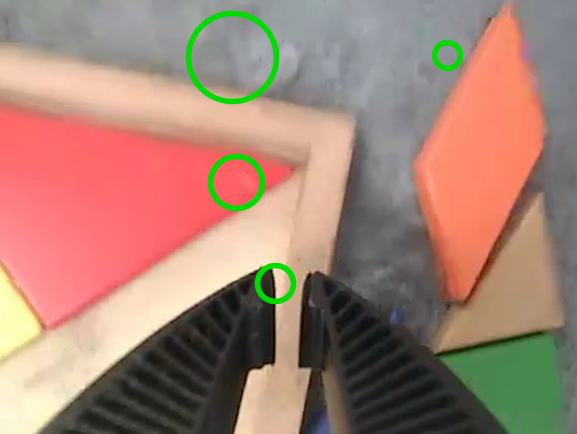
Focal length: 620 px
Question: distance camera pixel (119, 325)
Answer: Around 157mm.

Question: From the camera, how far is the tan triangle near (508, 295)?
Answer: It's 158mm away.

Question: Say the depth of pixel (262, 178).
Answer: That's 151mm.

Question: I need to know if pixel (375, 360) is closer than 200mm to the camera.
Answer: Yes.

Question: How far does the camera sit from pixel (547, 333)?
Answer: Somewhere near 160mm.

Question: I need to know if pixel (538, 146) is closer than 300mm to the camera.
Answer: Yes.

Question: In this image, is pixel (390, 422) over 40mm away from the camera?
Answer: Yes.

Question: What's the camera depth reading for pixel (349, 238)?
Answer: Depth: 162mm.

